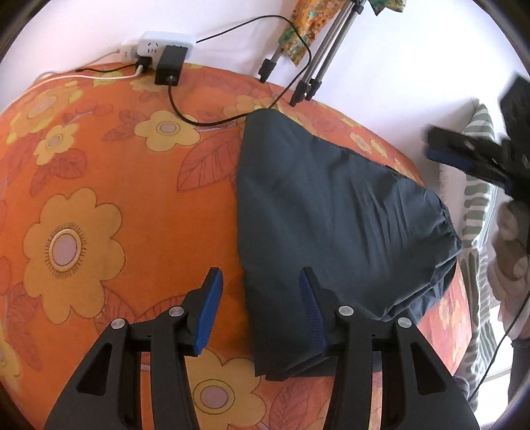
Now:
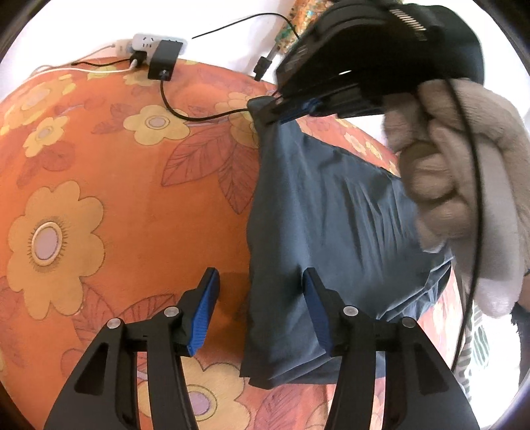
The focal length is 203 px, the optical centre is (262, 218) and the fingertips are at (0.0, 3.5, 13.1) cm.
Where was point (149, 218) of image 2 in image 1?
[167, 223]
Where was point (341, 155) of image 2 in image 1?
[348, 156]
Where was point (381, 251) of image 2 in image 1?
[388, 249]
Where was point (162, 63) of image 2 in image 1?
[169, 68]
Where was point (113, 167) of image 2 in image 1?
[128, 173]
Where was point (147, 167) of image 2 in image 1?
[162, 173]
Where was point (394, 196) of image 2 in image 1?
[399, 194]
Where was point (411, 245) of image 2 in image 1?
[416, 242]
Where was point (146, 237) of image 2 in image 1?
[165, 241]
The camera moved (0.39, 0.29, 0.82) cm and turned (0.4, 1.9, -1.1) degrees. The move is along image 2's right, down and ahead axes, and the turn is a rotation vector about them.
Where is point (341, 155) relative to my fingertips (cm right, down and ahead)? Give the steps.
Same point in image 1: (348, 156)
Lens distortion: too large to triangulate
Depth ≈ 23.9 cm
Right of the camera ≈ 10.2 cm
Down from the camera ≈ -8.1 cm
From the fingertips = (right, down, depth) - fingertips = (10.2, -8.1, 23.9) - (0.0, 3.5, 13.1) = (10.2, -11.6, 10.8) cm
Between the fingers? no
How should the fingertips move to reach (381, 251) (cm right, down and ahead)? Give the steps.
Same point in image 1: (388, 249)
Lens distortion: too large to triangulate
Depth ≈ 19.1 cm
Right of the camera ≈ 12.9 cm
Down from the camera ≈ 3.6 cm
From the fingertips = (right, down, depth) - fingertips = (12.9, 3.6, 19.1) - (0.0, 3.5, 13.1) = (12.9, 0.1, 6.0) cm
Between the fingers? no
